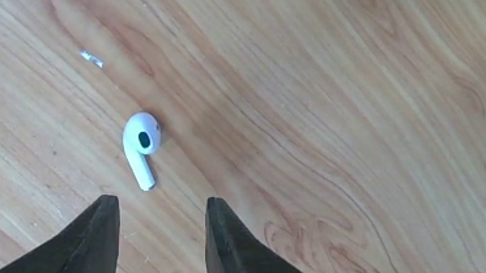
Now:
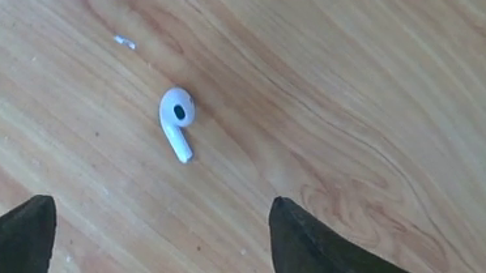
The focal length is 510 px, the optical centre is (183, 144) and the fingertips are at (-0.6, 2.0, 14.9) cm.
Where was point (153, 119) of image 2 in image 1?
[115, 142]
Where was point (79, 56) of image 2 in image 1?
[40, 69]
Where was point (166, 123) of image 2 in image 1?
[130, 149]
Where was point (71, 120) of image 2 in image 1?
[27, 136]
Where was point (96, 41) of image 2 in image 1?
[60, 55]
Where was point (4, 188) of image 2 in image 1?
out of view
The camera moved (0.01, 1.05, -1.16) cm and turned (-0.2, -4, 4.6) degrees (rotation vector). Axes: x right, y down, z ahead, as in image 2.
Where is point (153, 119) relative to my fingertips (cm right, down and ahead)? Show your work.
In image 1: (115, 142)
Lens distortion: small
Corrected for the turn = (115, 142) rotated by (0.2, 4, -4.6) degrees = (151, 144)
Parallax in y = 144 - 119 = 25 px
Pixels from centre = 144 - 144 = 0 px
Depth = (focal length * move down - pixels from centre * move ahead) / parallax = (510 * 1.05 - 0 * (-1.16)) / 25 = (535.5 - 0) / 25 = 535.5 / 25 = 21.4 cm
Right of the camera = (x - centre x) * depth / focal length = (153 - 183) * 21.4 / 510 = -1.3 cm
Down from the camera = (y - centre y) * depth / focal length = (119 - 144) * 21.4 / 510 = -1.0 cm
From the fingertips = (right, down, depth) - fingertips = (-1.3, -1.0, 21.4) - (-0.6, 2.0, 14.9) = (-0.7, -3.0, 6.5) cm
Would the fingertips close on that exact spot? no
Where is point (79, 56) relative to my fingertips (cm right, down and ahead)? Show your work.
In image 1: (40, 69)
Lens distortion: small
Corrected for the turn = (40, 69) rotated by (0.2, 4, -4.6) degrees = (72, 79)
Parallax in y = 79 - 56 = 23 px
Pixels from centre = 79 - 144 = -65 px
Depth = (focal length * move down - pixels from centre * move ahead) / parallax = (510 * 1.05 - (-65) * (-1.16)) / 23 = (535.5 - 75.4) / 23 = 460.1 / 23 = 20.0 cm
Right of the camera = (x - centre x) * depth / focal length = (79 - 183) * 20.0 / 510 = -4.1 cm
Down from the camera = (y - centre y) * depth / focal length = (56 - 144) * 20.0 / 510 = -3.5 cm
From the fingertips = (right, down, depth) - fingertips = (-4.1, -3.5, 20.0) - (-0.6, 2.0, 14.9) = (-3.5, -5.5, 5.1) cm
Would the fingertips close on that exact spot? no
